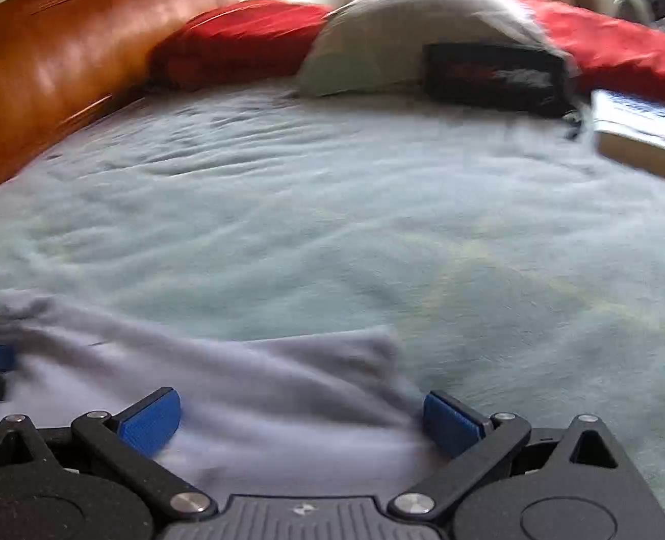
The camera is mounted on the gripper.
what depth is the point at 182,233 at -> about 28.2 cm
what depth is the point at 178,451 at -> about 12.7 cm
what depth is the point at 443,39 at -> about 46.3 cm
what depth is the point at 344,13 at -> about 58.2 cm
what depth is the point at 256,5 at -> about 92.9 cm
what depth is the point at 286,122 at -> about 47.6 cm
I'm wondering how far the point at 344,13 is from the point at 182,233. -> about 55.3 cm
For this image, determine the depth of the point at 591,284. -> about 17.7 cm
